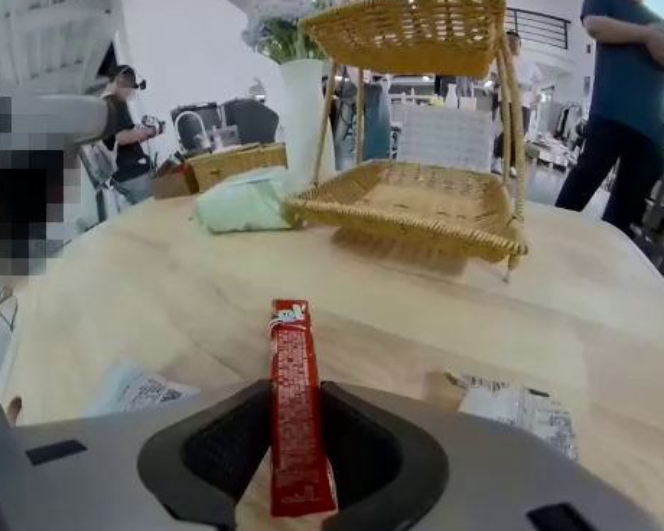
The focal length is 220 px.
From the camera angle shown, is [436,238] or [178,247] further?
[178,247]

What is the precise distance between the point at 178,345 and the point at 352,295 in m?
0.15

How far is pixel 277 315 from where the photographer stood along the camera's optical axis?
0.424 feet

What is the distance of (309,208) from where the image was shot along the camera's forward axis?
20.7 centimetres

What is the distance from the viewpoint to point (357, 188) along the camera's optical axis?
32.7 cm

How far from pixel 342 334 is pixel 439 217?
0.643ft

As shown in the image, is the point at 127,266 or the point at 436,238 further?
the point at 127,266

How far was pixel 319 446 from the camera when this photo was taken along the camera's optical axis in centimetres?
8.3

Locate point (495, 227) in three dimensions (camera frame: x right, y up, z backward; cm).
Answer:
(16.5, 3.9, -19.7)

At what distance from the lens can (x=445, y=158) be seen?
57.83 inches

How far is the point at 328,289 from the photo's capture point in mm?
195

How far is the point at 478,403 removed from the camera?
0.09 meters

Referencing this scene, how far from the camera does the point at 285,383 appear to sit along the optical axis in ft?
0.34

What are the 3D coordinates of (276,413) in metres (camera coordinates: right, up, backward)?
(-0.026, -0.072, -0.091)

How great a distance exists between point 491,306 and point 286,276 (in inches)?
7.43

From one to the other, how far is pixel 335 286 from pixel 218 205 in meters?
0.21

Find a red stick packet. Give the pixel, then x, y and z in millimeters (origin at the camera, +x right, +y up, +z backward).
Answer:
(293, 394), at (-18, -66, -99)
